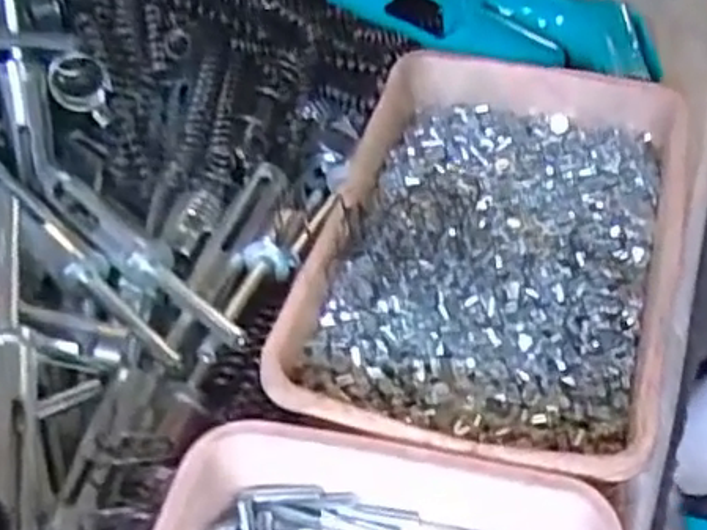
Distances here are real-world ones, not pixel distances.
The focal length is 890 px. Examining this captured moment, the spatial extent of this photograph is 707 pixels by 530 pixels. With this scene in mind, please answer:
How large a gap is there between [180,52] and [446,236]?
0.140 m

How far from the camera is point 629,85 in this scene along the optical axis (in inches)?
15.63

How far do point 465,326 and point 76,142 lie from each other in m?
0.210

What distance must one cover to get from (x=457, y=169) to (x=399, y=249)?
0.187ft

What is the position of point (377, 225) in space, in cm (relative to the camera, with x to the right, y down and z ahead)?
(1.1, -1.6, 37.1)

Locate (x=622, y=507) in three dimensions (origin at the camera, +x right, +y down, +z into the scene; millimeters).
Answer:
(94, 85, 302)

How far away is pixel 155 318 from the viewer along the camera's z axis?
37.2 cm

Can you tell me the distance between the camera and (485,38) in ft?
1.441

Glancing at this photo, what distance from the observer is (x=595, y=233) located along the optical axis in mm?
367

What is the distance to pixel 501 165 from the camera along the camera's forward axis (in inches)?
15.74

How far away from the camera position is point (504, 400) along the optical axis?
32.7 cm

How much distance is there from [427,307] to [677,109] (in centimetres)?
14.8

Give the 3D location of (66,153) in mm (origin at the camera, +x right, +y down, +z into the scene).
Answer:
(-130, -52, 438)

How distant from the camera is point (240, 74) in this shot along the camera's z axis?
1.393ft

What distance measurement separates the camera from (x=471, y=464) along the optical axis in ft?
0.933

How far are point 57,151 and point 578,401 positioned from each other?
0.268 meters

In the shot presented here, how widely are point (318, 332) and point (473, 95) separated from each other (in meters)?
0.154

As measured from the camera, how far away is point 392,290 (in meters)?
0.357
